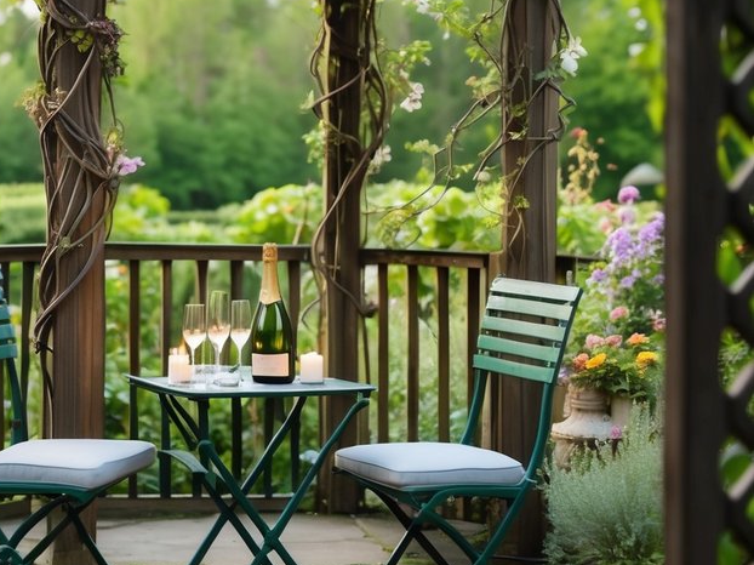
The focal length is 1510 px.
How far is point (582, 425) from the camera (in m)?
5.570
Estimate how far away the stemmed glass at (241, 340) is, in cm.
474.6
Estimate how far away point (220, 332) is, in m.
4.738
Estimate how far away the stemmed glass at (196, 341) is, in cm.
477.7
